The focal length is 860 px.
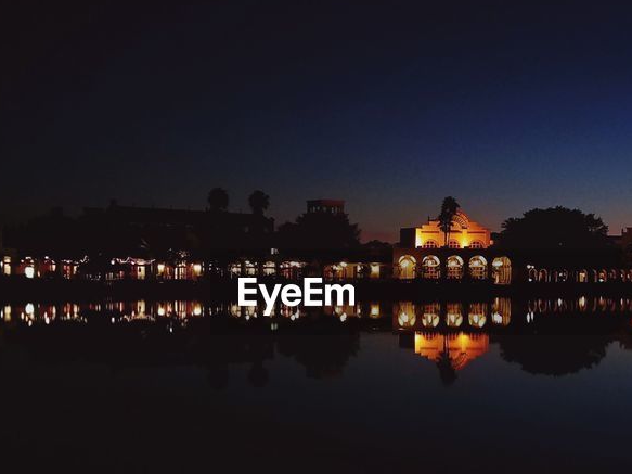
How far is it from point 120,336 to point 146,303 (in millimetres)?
33966

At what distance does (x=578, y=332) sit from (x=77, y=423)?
28.6 m

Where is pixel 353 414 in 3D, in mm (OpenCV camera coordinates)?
(792, 3680, 17519)

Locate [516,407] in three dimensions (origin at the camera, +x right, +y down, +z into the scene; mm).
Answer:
(4379, 3721, 18154)

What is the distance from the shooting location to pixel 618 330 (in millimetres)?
40696

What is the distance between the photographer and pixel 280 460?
43.7 ft

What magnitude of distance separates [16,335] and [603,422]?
2696cm

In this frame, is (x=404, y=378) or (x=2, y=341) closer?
(x=404, y=378)

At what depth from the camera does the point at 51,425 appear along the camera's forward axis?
1631 cm

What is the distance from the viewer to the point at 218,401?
19.2 meters

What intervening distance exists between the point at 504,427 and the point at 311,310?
1637 inches

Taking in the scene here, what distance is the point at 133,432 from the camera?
15.7m

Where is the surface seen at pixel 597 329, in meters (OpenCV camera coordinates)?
(14.21, 4.63, 41.66)

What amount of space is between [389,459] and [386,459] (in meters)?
0.05

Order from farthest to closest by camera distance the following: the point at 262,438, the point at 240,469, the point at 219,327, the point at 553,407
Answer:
the point at 219,327 → the point at 553,407 → the point at 262,438 → the point at 240,469

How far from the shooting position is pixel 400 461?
13.2 m

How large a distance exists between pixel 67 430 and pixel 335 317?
35.3 metres

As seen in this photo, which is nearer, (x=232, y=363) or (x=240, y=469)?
(x=240, y=469)

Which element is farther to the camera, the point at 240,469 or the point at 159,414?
the point at 159,414

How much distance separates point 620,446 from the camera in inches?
551

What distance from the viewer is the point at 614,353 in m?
29.7

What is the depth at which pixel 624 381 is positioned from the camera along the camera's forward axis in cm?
2223

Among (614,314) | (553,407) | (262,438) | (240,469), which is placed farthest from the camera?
(614,314)
